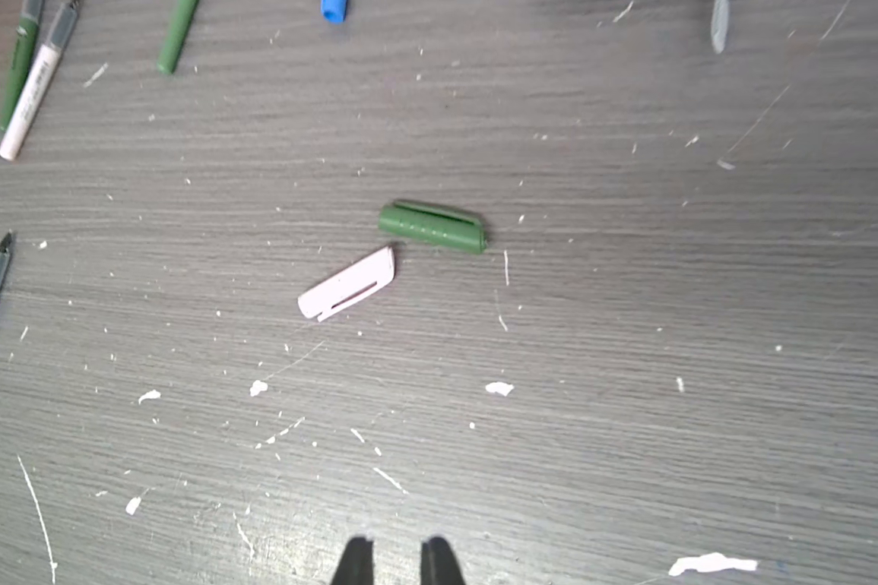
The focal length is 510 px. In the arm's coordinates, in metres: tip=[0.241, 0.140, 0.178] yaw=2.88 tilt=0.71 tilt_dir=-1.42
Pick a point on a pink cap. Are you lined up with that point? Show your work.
Pink cap: pixel (346, 283)
Spot straight below the gripper: (507, 438)
Error right in the image ≈ -0.082 m
Error up in the image ≈ 0.075 m
Image right, in the arm's axes = (cos(yaw), sin(yaw)) = (cos(2.88), sin(2.88)) = (-0.966, 0.259)
Image up, in the arm's axes = (-sin(yaw), cos(yaw)) = (-0.259, -0.966)
Move = error right * image right + error up * image up = -0.082 * (-0.966, 0.259) + 0.075 * (-0.259, -0.966) = (0.060, -0.094) m
Target = tip + move = (0.241, 0.140) + (0.060, -0.094) = (0.301, 0.046) m
Length of the move = sqrt(0.060^2 + (-0.094)^2) = 0.112 m
Lined up (within 0.02 m)? 0.112 >= 0.02, so no
